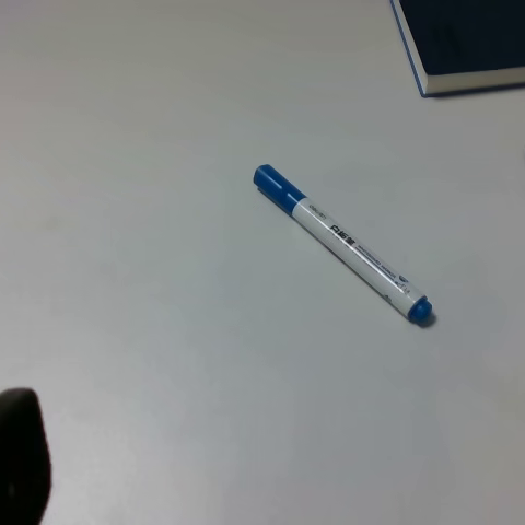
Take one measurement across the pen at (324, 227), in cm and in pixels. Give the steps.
Real span ≈ 14.1 cm
Endpoints: (256, 168), (431, 321)
Span in the image = √((431 − 256)² + (321 − 168)²) = 232 px
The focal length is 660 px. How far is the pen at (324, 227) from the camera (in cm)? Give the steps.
Depth = focal length × real span / span in the image = 660 × 14.1 / 232 = 40.1 cm
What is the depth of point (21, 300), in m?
0.375
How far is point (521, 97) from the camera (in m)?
0.469
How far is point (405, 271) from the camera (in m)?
0.391
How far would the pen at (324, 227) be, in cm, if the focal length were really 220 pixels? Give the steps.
Depth = focal length × real span / span in the image = 220 × 14.1 / 232 = 13.4 cm
